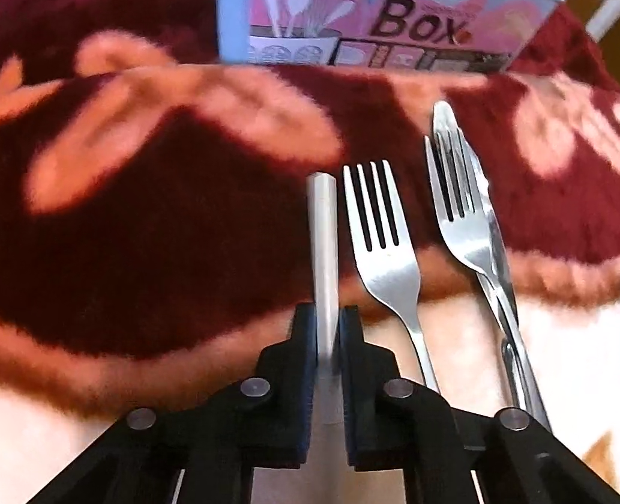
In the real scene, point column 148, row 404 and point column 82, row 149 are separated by 10 centimetres, point to point.
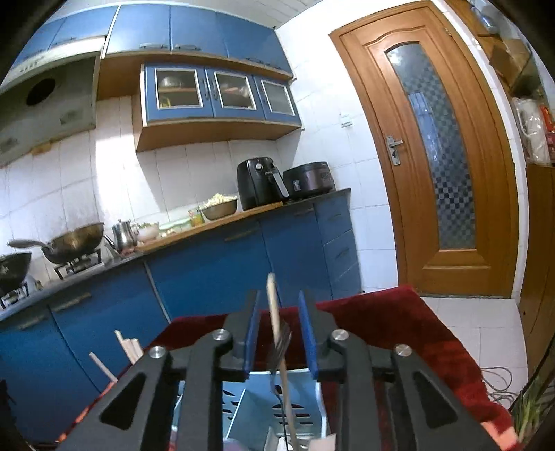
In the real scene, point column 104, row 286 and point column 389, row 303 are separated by 72 centimetres, point to point.
